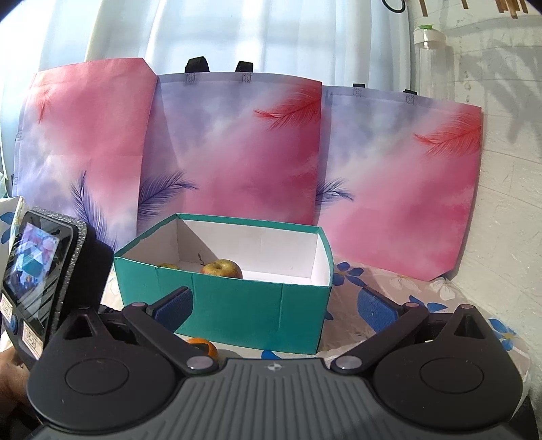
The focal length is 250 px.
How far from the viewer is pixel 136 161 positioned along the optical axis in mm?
453

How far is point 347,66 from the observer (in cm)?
49.9

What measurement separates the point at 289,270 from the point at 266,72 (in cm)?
41.1

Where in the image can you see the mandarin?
[203, 346]

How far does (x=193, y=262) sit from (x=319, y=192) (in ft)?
1.054

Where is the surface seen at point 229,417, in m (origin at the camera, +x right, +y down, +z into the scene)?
(-0.009, 0.037, 0.038)

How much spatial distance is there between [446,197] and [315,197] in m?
0.298

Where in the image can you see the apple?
(220, 269)

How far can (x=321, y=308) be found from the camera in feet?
0.885

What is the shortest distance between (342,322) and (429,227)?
0.285 metres

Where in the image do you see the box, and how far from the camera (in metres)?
(236, 310), 0.281 metres

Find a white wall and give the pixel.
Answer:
(502, 203)

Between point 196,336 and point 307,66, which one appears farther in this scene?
point 307,66

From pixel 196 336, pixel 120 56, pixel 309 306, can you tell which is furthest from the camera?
pixel 120 56

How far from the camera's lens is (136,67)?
0.400 metres

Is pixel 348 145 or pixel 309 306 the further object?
pixel 348 145

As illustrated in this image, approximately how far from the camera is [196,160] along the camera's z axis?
0.505 meters

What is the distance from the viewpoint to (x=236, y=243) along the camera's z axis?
476 millimetres

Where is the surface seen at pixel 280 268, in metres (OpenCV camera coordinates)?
(0.014, 0.075, 0.482)

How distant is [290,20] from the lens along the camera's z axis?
1.497 ft

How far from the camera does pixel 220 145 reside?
19.83 inches
